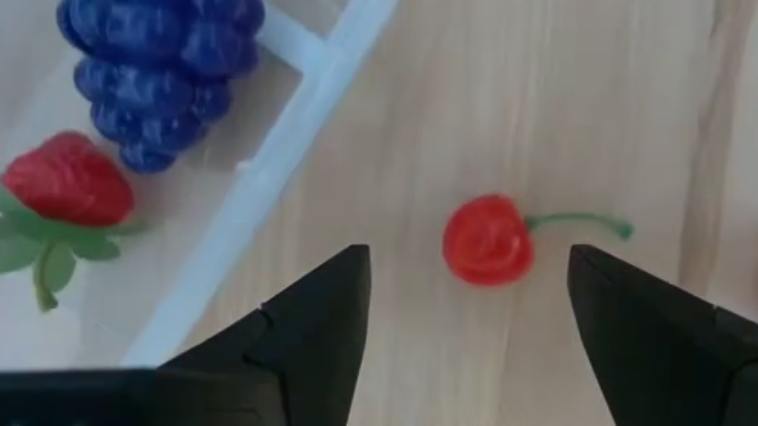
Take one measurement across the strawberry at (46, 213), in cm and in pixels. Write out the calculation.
True size ~ 3.2 cm
Edges: (8, 168), (84, 258)
Apparent size = sqrt((84 - 8)**2 + (258 - 168)**2) = 118 px
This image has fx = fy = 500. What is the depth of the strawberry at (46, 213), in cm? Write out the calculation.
Depth = focal length * true size / apparent size = 500 * 3.2 / 118 = 13.6 cm
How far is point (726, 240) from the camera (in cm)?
14.5
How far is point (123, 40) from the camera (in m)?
0.116
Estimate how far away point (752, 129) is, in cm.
14.4
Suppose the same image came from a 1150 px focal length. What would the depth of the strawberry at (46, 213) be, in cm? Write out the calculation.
Depth = focal length * true size / apparent size = 1150 * 3.2 / 118 = 31.2 cm
